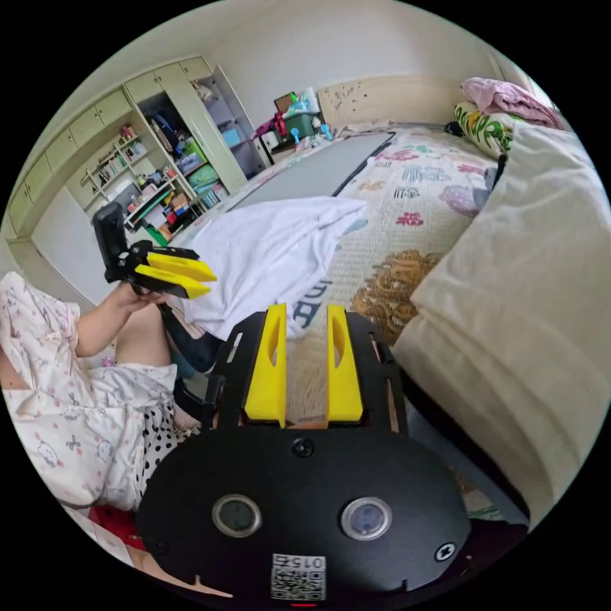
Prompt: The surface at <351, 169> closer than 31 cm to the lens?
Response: no

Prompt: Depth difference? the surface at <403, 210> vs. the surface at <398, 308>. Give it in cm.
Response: ~12.6 cm

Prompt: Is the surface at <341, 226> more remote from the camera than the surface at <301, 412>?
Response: yes

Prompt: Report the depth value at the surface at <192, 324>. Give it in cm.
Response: ~41.9 cm

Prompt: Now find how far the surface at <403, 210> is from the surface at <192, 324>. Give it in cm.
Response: ~61.7 cm

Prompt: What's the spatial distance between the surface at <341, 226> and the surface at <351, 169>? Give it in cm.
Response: ~42.0 cm

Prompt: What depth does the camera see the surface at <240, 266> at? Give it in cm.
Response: ~43.0 cm

